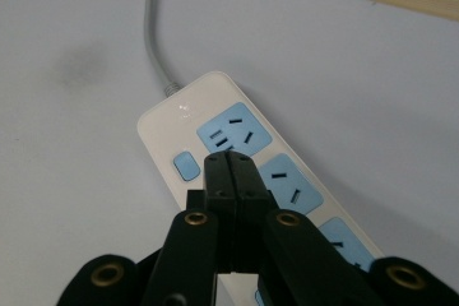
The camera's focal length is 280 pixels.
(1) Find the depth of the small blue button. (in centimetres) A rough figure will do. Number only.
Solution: 16
